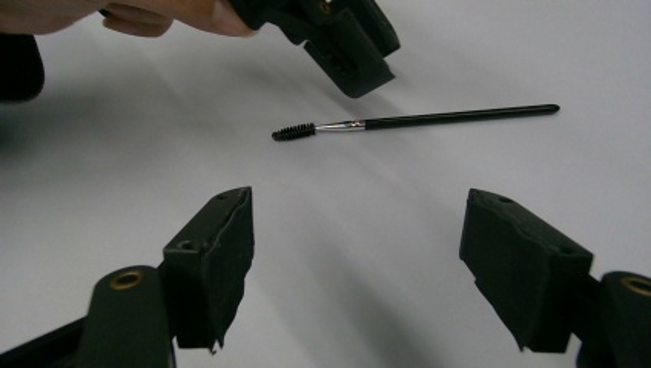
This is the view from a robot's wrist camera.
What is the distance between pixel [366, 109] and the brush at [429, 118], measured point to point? Straight line: 39 mm.
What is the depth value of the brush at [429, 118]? That's 199 mm.
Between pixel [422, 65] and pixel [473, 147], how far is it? I get 74 mm.
